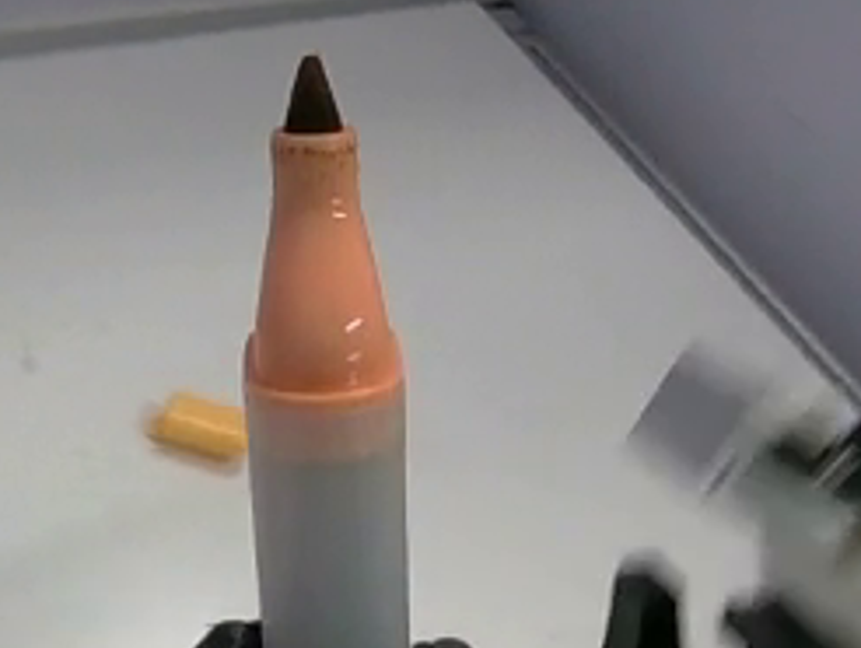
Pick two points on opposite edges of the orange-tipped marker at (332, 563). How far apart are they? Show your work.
True size ≈ 1.4 cm
Edges: (260, 565), (404, 562)
Size in the image = √((404 − 260)² + (565 − 562)²) = 144 px
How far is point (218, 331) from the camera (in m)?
0.667
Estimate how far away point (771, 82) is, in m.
0.884
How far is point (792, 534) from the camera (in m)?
0.276
